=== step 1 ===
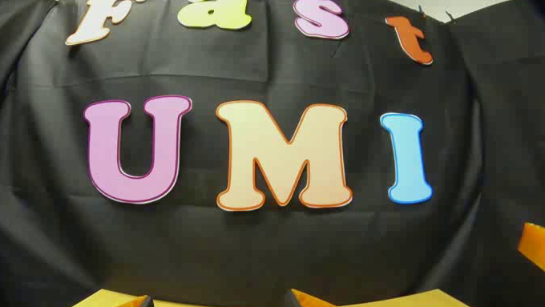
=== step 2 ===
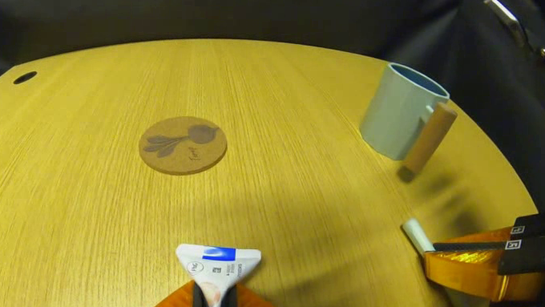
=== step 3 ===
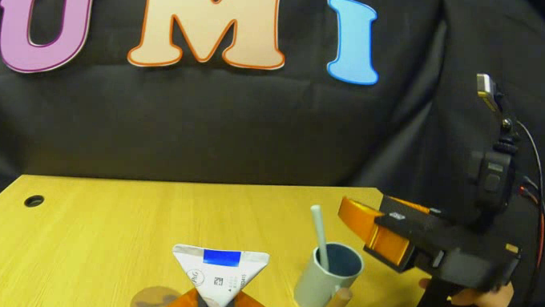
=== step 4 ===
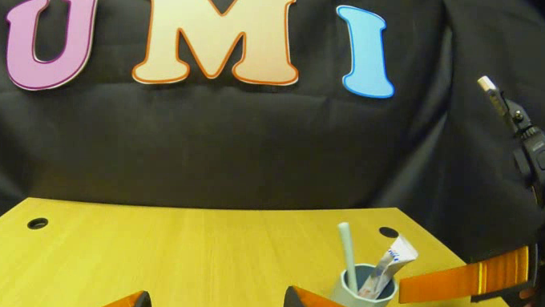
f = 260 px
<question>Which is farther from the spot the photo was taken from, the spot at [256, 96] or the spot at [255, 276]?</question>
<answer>The spot at [256, 96]</answer>
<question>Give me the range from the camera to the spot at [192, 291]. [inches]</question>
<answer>Approximately 12.2 inches</answer>
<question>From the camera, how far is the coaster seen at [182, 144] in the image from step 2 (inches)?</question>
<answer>Approximately 9.2 inches</answer>
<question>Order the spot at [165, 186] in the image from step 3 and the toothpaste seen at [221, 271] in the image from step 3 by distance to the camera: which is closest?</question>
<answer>The toothpaste seen at [221, 271] in the image from step 3</answer>
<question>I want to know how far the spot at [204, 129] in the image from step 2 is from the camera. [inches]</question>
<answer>Approximately 10.2 inches</answer>
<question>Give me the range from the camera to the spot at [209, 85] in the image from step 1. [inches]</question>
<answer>Approximately 25.2 inches</answer>
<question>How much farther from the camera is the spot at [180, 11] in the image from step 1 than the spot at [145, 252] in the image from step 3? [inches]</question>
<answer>12.5 inches</answer>
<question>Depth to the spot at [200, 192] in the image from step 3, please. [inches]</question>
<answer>Approximately 23.7 inches</answer>
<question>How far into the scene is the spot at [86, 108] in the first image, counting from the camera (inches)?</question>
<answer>Approximately 22.3 inches</answer>
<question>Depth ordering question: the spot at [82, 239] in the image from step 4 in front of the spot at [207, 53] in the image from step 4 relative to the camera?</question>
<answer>Yes</answer>
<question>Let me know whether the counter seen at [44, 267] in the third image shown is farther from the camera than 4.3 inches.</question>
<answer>Yes</answer>
